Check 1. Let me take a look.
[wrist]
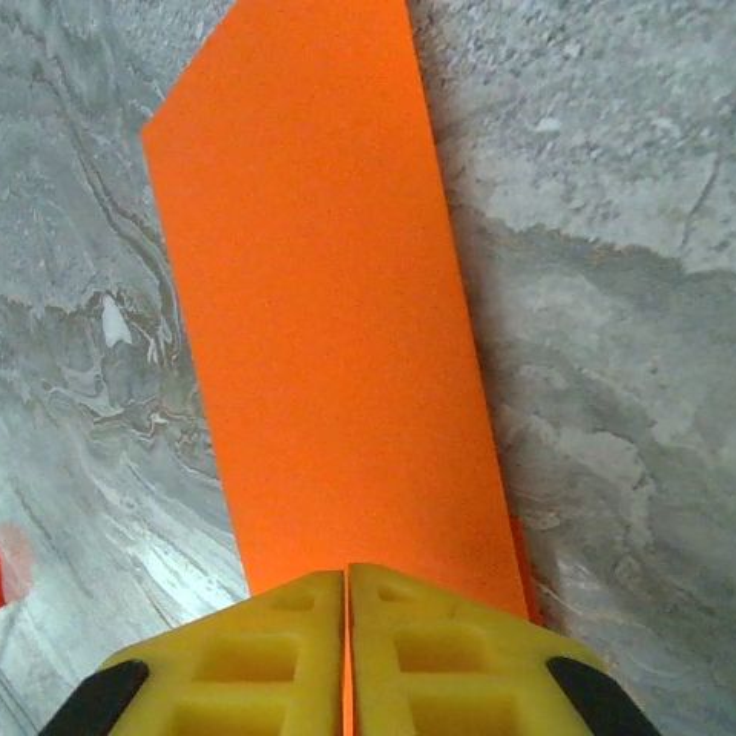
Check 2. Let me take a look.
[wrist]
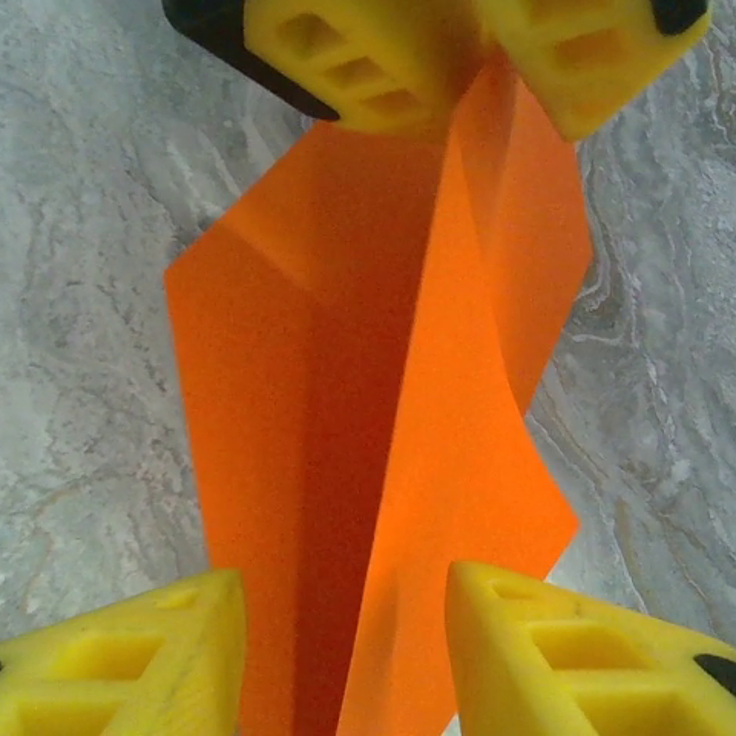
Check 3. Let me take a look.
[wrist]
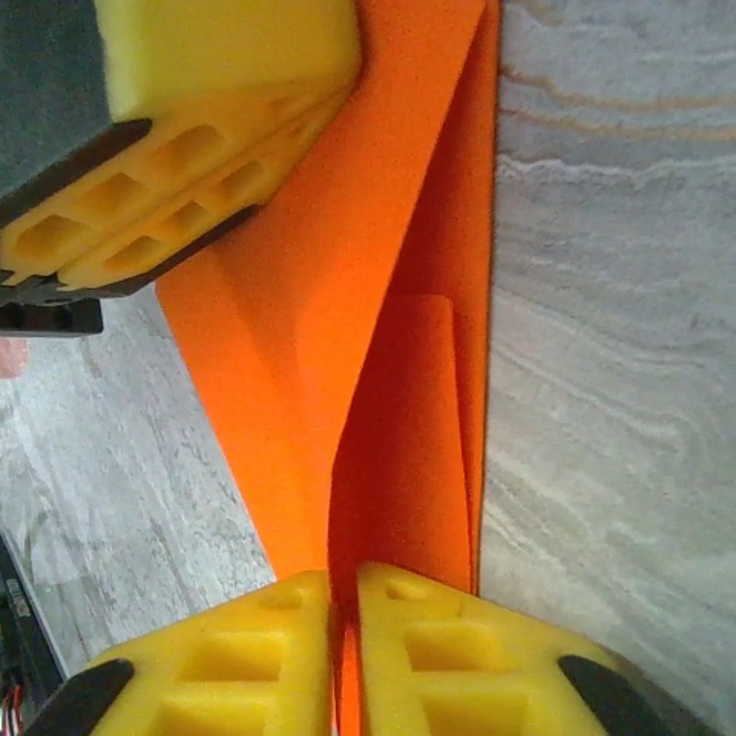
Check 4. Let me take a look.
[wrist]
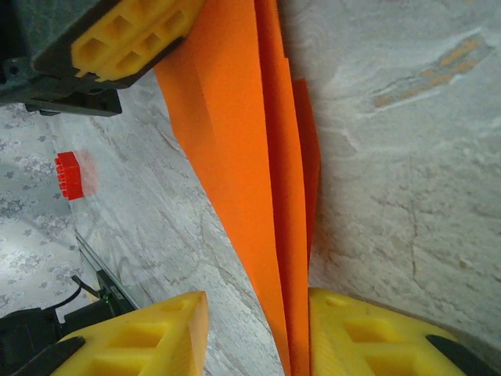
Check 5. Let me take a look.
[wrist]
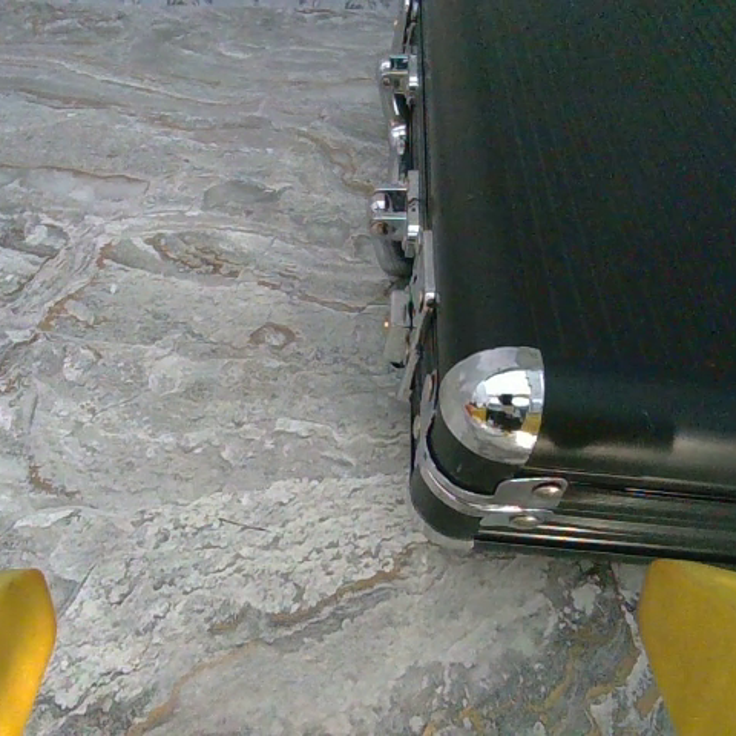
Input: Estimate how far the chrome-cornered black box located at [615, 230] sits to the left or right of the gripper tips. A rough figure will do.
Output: right by 6 centimeters
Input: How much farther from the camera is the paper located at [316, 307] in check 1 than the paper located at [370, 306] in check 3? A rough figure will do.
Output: 3 centimeters
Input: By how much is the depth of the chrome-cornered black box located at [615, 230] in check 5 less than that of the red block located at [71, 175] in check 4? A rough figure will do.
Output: 28 centimeters
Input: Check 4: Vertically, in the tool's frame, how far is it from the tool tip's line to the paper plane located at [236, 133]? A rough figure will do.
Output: up by 4 centimeters
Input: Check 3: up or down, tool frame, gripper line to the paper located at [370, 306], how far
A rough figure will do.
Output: up by 4 centimeters
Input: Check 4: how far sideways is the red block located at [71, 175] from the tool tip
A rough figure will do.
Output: left by 25 centimeters
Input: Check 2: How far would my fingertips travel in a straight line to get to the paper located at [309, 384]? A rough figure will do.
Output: 6 centimeters
